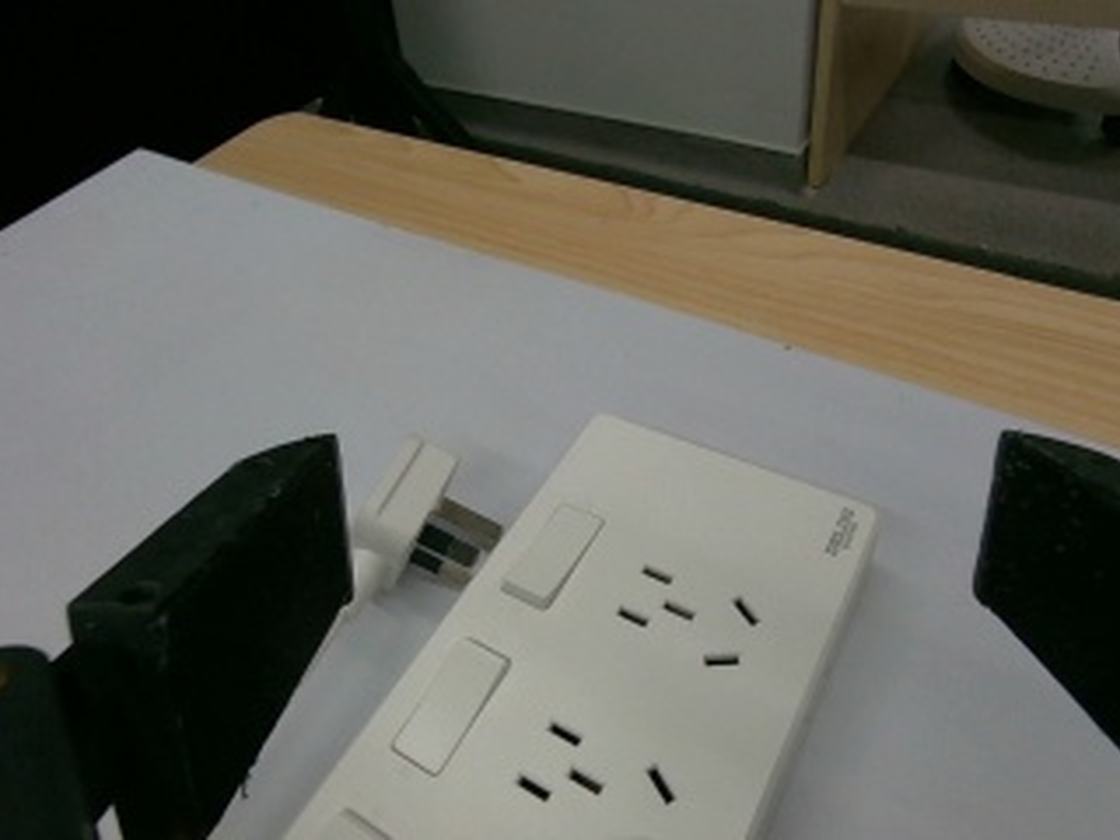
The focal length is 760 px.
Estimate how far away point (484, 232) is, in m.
0.383
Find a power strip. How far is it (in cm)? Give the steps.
Location: (596, 708)
Edge pixels: (445, 620), (788, 752)
Size in pixels = sqrt((788 - 445)^2 + (752 - 620)^2) = 368 px
Physical size ≈ 8.5 cm
Depth = focal length * physical size / size in pixels = 760 * 8.5 / 368 = 17.6 cm
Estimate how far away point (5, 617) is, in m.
0.234
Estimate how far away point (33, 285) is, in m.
0.360
